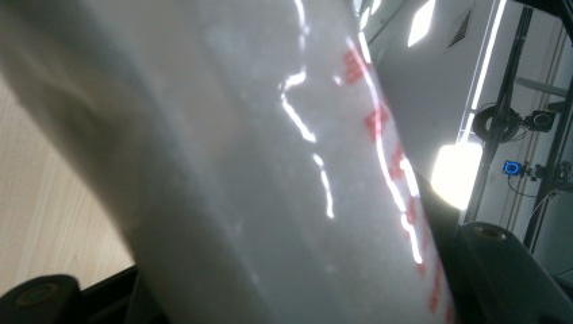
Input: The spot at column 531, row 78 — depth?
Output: I'd estimate 187.2cm.
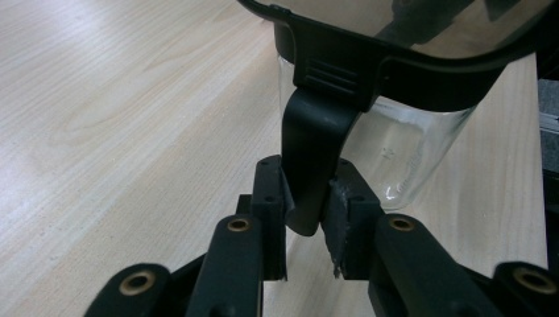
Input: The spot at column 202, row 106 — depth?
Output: I'd estimate 19.3cm.
